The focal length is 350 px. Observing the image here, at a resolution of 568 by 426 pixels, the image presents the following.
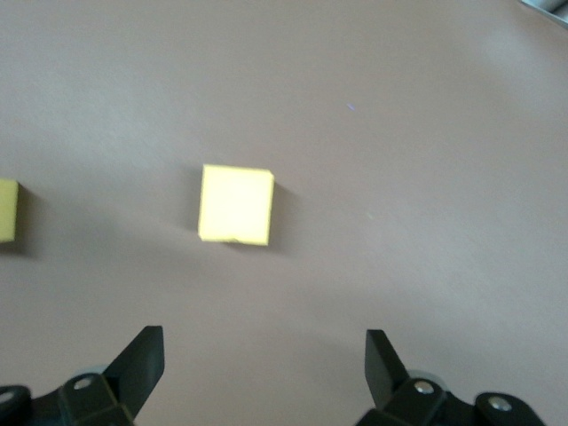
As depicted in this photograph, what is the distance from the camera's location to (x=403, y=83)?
366 mm

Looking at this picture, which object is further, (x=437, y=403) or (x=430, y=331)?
(x=430, y=331)

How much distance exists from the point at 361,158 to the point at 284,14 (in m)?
0.17

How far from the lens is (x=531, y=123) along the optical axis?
374mm

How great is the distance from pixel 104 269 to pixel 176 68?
0.718ft

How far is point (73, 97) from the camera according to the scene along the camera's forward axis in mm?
347

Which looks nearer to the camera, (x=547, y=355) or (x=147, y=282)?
(x=147, y=282)

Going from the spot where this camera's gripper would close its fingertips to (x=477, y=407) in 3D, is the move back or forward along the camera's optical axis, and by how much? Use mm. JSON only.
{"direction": "back", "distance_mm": 67}

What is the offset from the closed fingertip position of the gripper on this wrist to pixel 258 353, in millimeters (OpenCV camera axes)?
(-19, 81, 194)

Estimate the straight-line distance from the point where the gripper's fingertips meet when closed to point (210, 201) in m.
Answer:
0.16

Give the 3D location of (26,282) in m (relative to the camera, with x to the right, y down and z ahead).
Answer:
(-0.264, 0.067, 0.345)

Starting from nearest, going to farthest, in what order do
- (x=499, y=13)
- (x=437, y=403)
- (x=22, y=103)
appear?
(x=437, y=403)
(x=22, y=103)
(x=499, y=13)

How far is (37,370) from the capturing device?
345 millimetres

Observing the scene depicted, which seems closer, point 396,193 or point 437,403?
point 437,403

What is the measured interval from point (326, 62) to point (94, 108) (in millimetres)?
244

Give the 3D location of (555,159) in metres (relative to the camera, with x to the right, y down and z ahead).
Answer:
(0.296, -0.063, 0.376)

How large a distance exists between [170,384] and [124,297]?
10.2cm

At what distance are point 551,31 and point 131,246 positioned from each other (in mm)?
506

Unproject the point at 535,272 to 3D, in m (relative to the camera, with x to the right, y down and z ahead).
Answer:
(0.274, 0.062, 0.375)

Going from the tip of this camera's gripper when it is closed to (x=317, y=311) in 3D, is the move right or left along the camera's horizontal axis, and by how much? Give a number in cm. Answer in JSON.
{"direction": "right", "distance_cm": 4.2}

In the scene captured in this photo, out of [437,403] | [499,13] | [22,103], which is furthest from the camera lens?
[499,13]

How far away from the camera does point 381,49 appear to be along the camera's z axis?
36.5 cm

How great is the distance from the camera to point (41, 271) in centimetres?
34.6

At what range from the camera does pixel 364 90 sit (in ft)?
1.20

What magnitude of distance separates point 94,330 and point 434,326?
0.36 metres

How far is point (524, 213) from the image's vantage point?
375 mm

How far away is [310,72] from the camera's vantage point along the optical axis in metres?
0.36
